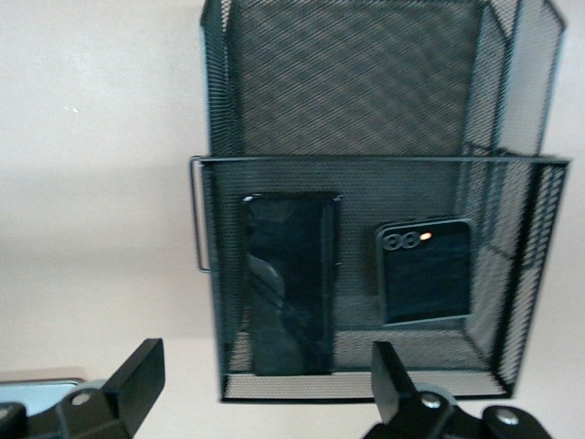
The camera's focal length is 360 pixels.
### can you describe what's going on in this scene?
a black wire mesh basket or tray sits on a plain pale surface, with two dark phone-like items in its front section. the robot's black gripper fingers poke in from the bottom, and there's a bit of a light bluish object at the lower left edge.

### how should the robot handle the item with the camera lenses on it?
grip it gently by its edges and keep the fingers off the lenses so they don't get scratched.

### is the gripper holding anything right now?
no, it looks empty

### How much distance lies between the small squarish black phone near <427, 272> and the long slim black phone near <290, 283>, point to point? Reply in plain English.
The straight-line distance between the small squarish black phone near <427, 272> and the long slim black phone near <290, 283> is 10.5cm.

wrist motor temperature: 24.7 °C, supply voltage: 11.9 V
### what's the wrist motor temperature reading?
the wrist motor is at 24.7 °C.

